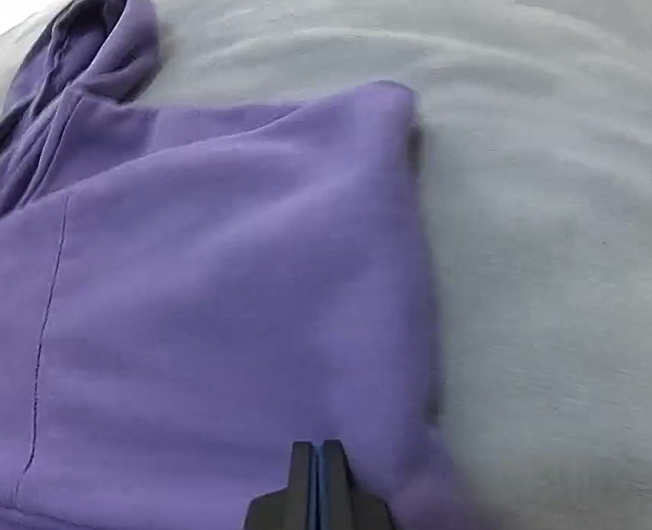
Taking depth into account, what's the distance between the point at (281, 446) and the point at (242, 404) (millimeters)?
around 18 mm
Which of the point at (597, 489) and the point at (417, 31) is the camera farther from?
the point at (417, 31)
How do the point at (392, 107) and the point at (242, 404) compare, which is closer to the camera?
the point at (242, 404)
Find the distance between the point at (281, 446) and the camera. I need it in millimeters.
around 118 mm
how far away is the point at (31, 358) from the camera in this shot
I need it in millimeters.
around 160 mm
does the point at (550, 215) exceed 120 mm in distance from the camera
yes
I'd like to know the distance between the point at (597, 489) and the point at (417, 31). I need it in millimeters.
around 266 mm
